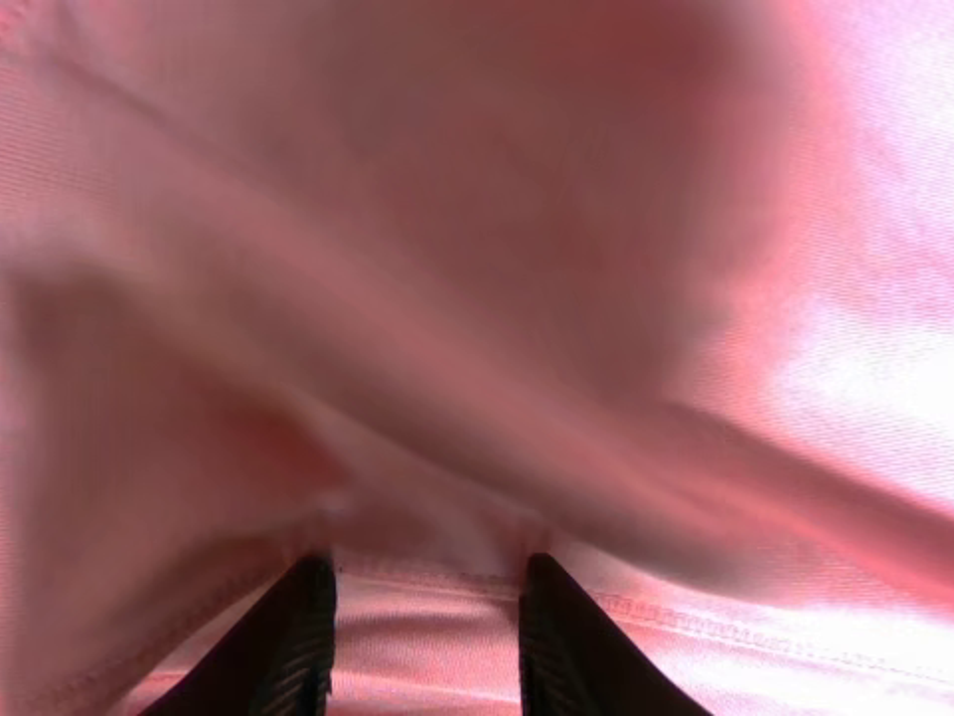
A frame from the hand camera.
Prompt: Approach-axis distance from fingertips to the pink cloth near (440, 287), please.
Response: 0.013 m

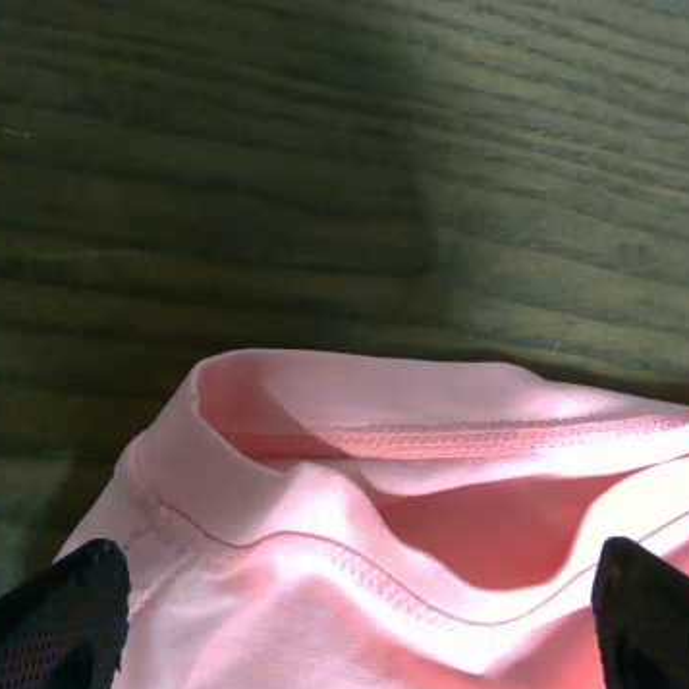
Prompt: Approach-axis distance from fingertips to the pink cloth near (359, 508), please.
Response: 0.027 m

